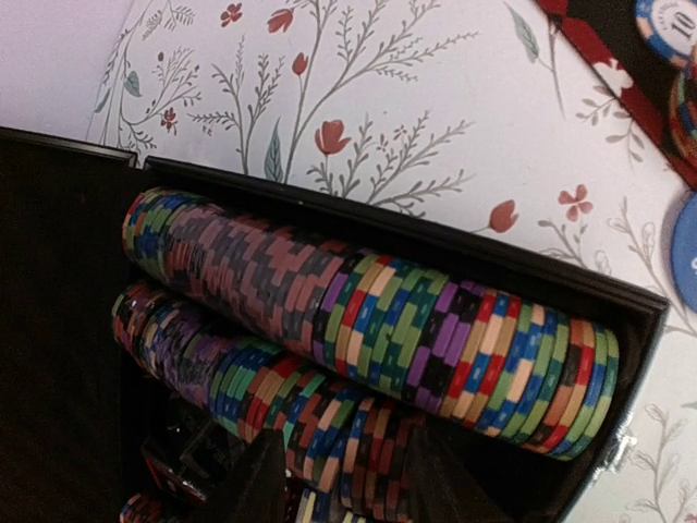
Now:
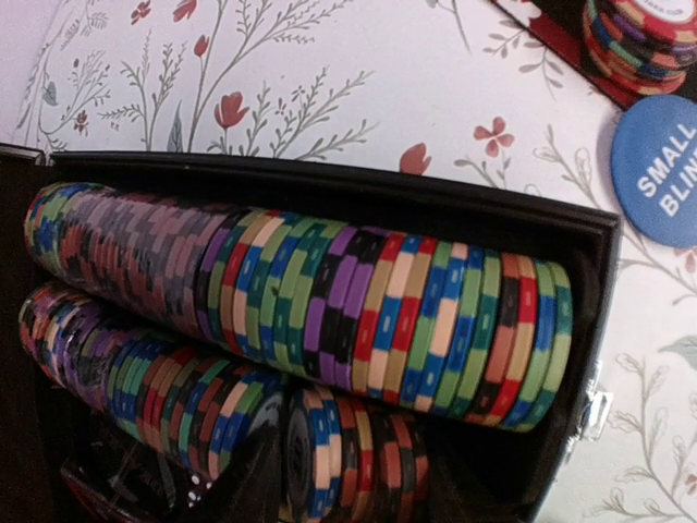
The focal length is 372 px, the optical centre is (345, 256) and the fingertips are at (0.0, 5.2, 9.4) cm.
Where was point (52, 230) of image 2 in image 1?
[158, 241]
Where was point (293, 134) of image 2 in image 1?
[393, 173]
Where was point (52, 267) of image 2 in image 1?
[153, 271]
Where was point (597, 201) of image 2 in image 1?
[654, 272]
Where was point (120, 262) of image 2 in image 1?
[236, 286]
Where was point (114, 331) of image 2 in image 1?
[217, 338]
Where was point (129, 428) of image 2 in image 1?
[228, 426]
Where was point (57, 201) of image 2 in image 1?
[160, 211]
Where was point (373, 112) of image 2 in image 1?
[470, 163]
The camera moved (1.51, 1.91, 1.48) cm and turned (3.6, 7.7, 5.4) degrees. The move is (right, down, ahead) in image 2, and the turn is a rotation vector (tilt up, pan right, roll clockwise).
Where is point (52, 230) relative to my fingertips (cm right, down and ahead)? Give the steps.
Match in image 1: (158, 241)
Lens distortion: too large to triangulate
Depth by eye ≈ 10.2 cm
Right of the camera ≈ -10.2 cm
Down from the camera ≈ -0.9 cm
Offset = (right, down, depth) - fingertips = (-10.2, -0.9, 10.2) - (0.0, 5.2, 9.4) = (-10.2, -6.1, 0.8) cm
Between the fingers? no
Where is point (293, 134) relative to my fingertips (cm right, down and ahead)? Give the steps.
Match in image 1: (393, 173)
Lens distortion: small
Without the rotation = (393, 173) rotated by (-3.6, -7.7, -5.4) degrees = (336, 196)
Shift in y = 196 - 134 = 62 px
Pixels from centre = 196 - 256 = -60 px
Depth = (focal length * move down - pixels from centre * move ahead) / shift = (372 * 1.91 - (-60) * 1.48) / 62 = (710.52 - (-88.8)) / 62 = 799.32 / 62 = 12.9 cm
Right of the camera ≈ -1.9 cm
Down from the camera ≈ -4.4 cm
Offset = (right, down, depth) - fingertips = (-1.9, -4.4, 12.9) - (0.0, 5.2, 9.4) = (-1.9, -9.6, 3.5) cm
Between the fingers? no
